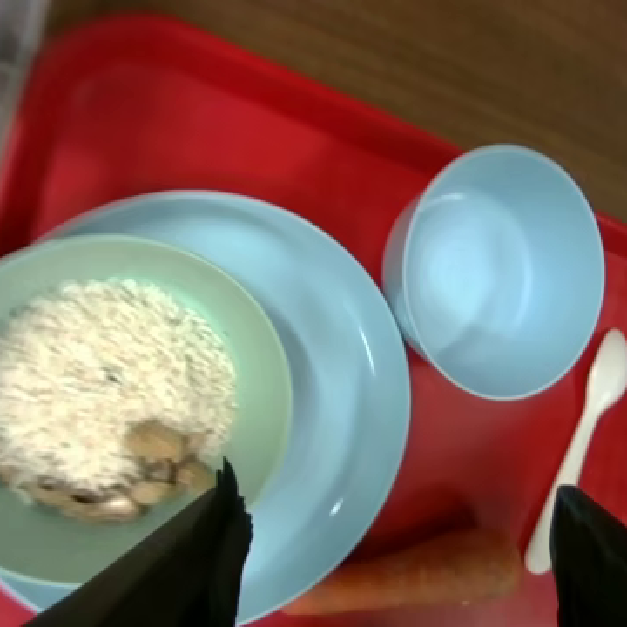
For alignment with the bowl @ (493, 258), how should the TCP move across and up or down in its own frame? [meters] Right by 0.053 meters, then down by 0.039 meters.
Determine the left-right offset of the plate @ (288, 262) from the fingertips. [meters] Left by 0.051 meters.
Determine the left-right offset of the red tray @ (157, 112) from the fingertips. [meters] Left by 0.101 meters.
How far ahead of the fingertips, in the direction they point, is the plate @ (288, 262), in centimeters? 17.2 centimeters.
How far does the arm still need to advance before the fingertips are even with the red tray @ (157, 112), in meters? 0.179 meters.
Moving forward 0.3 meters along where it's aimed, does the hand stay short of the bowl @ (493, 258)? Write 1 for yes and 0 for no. 0
